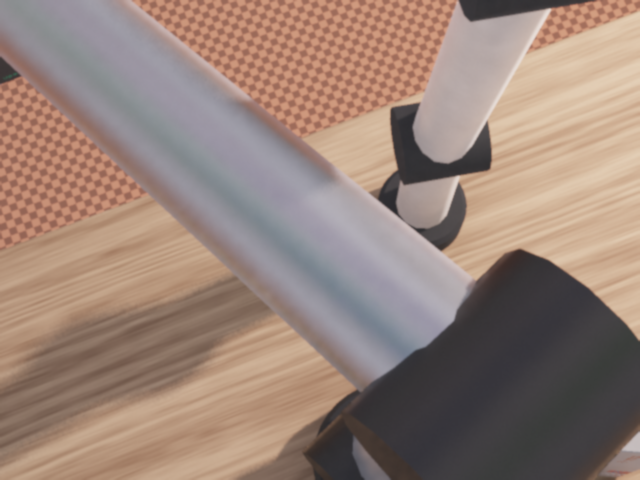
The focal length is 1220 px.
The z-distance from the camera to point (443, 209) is 98.2 centimeters.
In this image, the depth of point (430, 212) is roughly 97.7 centimeters.
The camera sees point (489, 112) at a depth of 75.7 centimeters.
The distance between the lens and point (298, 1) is 215.6 centimeters.
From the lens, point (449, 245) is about 104.6 centimeters away.
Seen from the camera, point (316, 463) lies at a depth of 86.9 centimeters.
